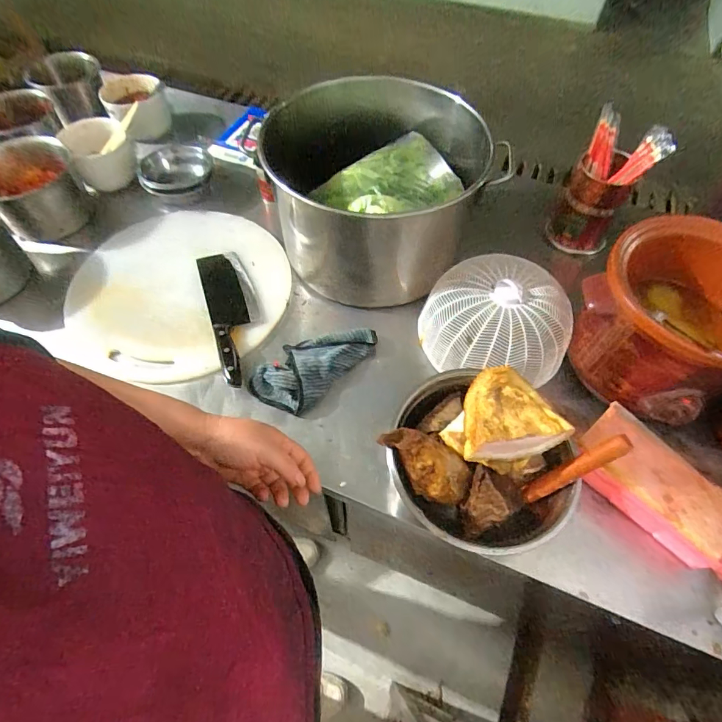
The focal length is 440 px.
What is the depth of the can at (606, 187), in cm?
78.4
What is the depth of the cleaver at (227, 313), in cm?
75.0
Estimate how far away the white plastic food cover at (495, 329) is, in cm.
69.9
